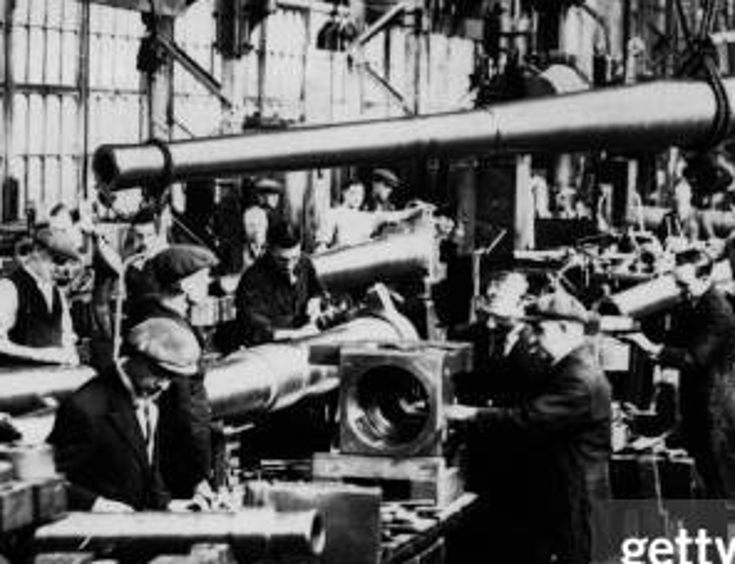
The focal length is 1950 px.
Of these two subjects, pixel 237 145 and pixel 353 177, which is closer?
pixel 237 145

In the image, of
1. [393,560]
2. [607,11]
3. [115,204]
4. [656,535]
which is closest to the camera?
[393,560]

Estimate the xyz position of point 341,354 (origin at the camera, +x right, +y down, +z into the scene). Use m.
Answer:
(-0.10, 0.26, 7.16)

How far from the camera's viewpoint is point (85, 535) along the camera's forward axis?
5.14 metres

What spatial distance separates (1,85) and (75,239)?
165 inches

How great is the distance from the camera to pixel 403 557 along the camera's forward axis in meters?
6.59

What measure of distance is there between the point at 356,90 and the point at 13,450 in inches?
595

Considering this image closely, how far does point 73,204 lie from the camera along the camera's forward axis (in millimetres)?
14310

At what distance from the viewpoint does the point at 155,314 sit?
23.8ft

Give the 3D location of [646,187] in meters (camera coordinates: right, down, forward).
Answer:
(2.97, -1.00, 20.71)

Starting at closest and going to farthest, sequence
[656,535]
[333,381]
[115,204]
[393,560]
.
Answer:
1. [393,560]
2. [333,381]
3. [656,535]
4. [115,204]

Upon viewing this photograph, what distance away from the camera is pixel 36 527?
4402 mm

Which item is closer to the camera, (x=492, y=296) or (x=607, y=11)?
(x=492, y=296)

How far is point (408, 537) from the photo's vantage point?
665cm

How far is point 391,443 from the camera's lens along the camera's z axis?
717cm

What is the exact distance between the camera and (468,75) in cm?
2105

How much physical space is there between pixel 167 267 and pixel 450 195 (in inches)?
416

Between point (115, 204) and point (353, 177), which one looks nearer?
point (115, 204)

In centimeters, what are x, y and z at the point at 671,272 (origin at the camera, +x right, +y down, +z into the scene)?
(180, -6, 1148)

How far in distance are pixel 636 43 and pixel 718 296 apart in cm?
1616

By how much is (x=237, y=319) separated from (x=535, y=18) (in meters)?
10.7

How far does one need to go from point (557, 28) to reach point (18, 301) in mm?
11547

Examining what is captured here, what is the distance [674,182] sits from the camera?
70.6 ft
